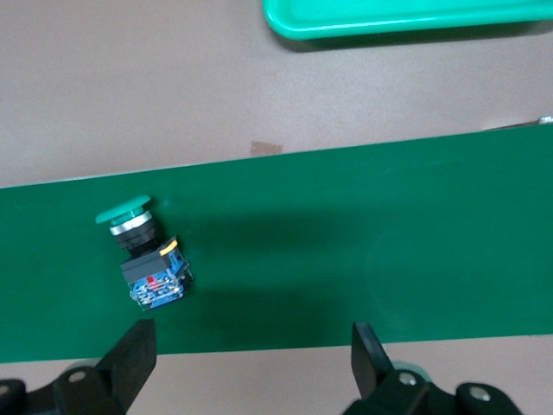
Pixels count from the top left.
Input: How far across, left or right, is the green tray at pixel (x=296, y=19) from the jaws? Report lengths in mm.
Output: It's 27 mm to the right.
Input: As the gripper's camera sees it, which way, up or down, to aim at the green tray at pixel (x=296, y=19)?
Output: Up, in the image.
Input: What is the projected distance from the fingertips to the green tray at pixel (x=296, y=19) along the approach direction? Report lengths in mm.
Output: Estimated 138 mm.
